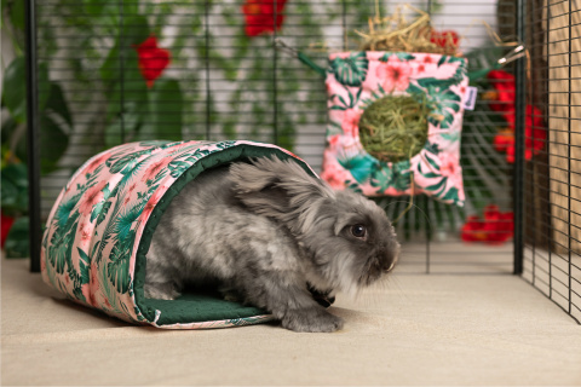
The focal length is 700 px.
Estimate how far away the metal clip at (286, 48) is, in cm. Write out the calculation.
Edges: (273, 40), (297, 55)
Real size ~ 13.3 cm
Size in pixels = sqrt((297 - 273)**2 + (55 - 40)**2) = 28 px
Depth = focal length * real size / size in pixels = 700 * 13.3 / 28 = 332.5 cm
